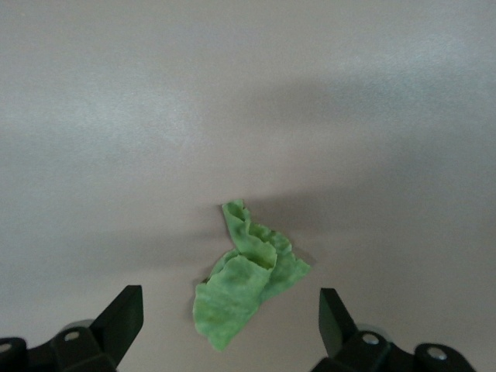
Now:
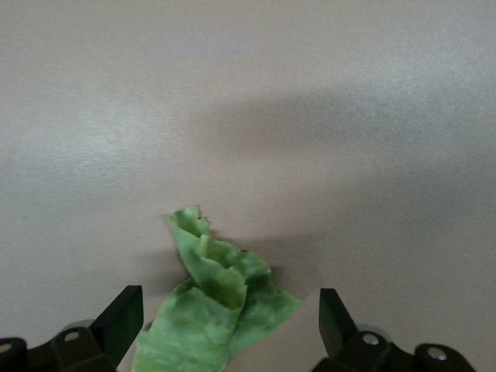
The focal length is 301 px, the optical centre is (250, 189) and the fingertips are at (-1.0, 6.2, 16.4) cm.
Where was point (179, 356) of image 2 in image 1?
[226, 301]
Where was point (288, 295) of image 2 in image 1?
[303, 262]
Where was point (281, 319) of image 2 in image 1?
[297, 278]
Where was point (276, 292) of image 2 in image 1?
[295, 260]
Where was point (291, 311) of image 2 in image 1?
[303, 273]
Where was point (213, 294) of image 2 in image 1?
[253, 259]
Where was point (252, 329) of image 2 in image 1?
[277, 284]
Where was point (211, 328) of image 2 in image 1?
[252, 282]
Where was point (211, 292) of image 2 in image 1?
[251, 258]
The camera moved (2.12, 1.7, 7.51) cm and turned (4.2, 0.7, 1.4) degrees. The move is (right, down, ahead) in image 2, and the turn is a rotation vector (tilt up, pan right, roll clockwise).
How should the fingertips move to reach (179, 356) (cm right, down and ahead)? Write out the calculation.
Same point in image 1: (226, 301)
Lens distortion: small
With the camera's turn undone = (226, 301) rotated by (-4.2, -0.7, -1.4) degrees = (225, 328)
Shift in x = 225 - 179 = 46 px
Pixels from centre = 225 - 250 = -25 px
Depth = (focal length * move right - pixels from centre * move ahead) / shift = (301 * 2.12 - (-25) * 7.51) / 46 = (638.12 - (-187.75)) / 46 = 825.87 / 46 = 18.0 cm
Right of the camera = (x - centre x) * depth / focal length = (179 - 250) * 18.0 / 301 = -4.2 cm
Down from the camera = (y - centre y) * depth / focal length = (356 - 189) * 18.0 / 301 = 10.0 cm
From the fingertips = (right, down, depth) - fingertips = (-4.2, 10.0, 18.0) - (-1.0, 6.2, 16.4) = (-3.2, 3.8, 1.6) cm
Between the fingers? no
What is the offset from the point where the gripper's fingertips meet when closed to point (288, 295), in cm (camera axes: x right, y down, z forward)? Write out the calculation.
Same point in image 1: (303, 262)
Lens distortion: small
With the camera's turn undone = (303, 262) rotated by (-4.2, -0.7, -1.4) degrees = (302, 284)
Shift in x = 302 - 288 = 14 px
Pixels from centre = 302 - 250 = 52 px
Depth = (focal length * move right - pixels from centre * move ahead) / shift = (301 * 2.12 - 52 * 7.51) / 14 = (638.12 - 390.52) / 14 = 247.6 / 14 = 17.7 cm
Right of the camera = (x - centre x) * depth / focal length = (288 - 250) * 17.7 / 301 = 2.2 cm
Down from the camera = (y - centre y) * depth / focal length = (295 - 189) * 17.7 / 301 = 6.2 cm
From the fingertips = (right, down, depth) - fingertips = (2.2, 6.2, 17.7) - (-1.0, 6.2, 16.4) = (3.2, 0.0, 1.3) cm
Between the fingers? maybe
